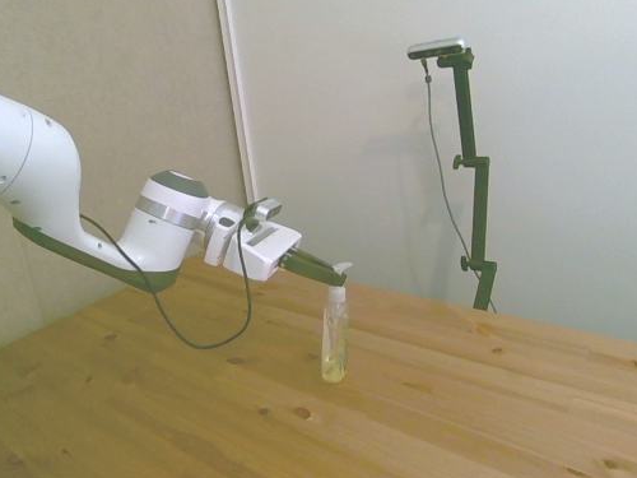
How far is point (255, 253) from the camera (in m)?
0.716
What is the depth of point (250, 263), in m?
0.716
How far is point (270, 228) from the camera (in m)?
0.867
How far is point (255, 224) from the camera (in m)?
0.807
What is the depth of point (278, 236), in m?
0.832
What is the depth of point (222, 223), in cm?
75.3
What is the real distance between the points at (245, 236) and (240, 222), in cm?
2.5
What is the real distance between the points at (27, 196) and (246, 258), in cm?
29.6
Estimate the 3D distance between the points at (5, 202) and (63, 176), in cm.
6.5
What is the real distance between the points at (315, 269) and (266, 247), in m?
0.084
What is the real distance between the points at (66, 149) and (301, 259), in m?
0.378
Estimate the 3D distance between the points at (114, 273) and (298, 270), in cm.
27.2
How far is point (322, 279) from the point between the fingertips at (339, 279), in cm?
2.7
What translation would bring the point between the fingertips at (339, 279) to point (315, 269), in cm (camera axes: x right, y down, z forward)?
-3.8, -1.7, -0.7
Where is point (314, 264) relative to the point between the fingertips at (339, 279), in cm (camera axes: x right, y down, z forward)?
-4.0, -2.4, -0.5
